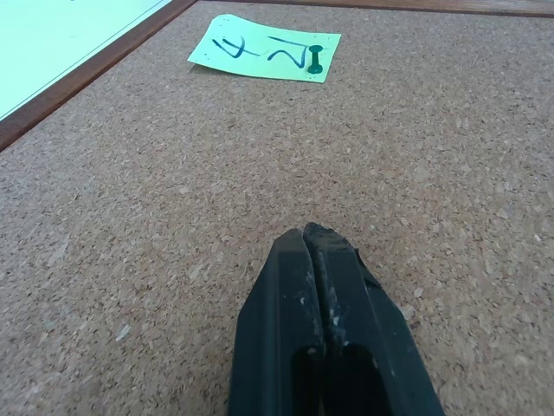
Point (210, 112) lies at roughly 15.5 cm from the camera.
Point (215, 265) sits 10.4 cm from the camera.
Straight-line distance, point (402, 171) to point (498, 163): 3.4 cm.
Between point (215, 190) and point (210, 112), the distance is 5.0 cm.
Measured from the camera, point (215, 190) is 12.4 cm away.
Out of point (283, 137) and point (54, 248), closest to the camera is point (54, 248).
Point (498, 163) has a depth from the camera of 11.9 cm.
